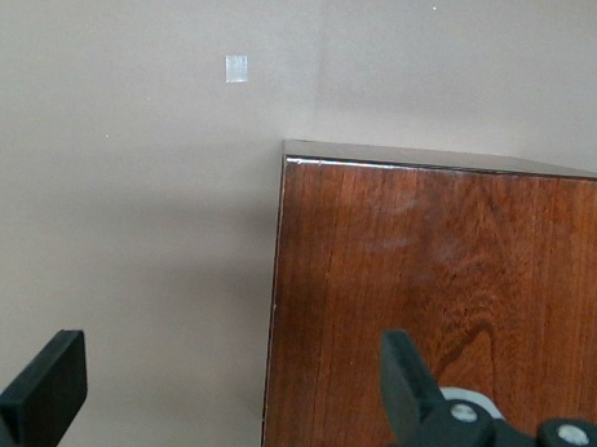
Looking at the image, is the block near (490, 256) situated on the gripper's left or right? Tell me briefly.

Right, as far as I can tell.

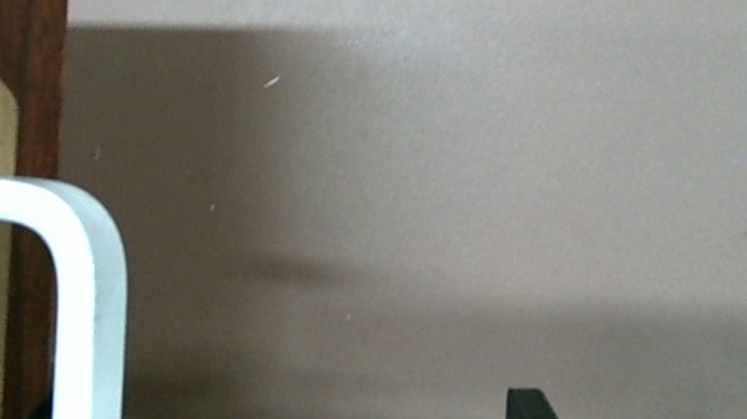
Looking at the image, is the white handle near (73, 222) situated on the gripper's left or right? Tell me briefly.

Left, as far as I can tell.

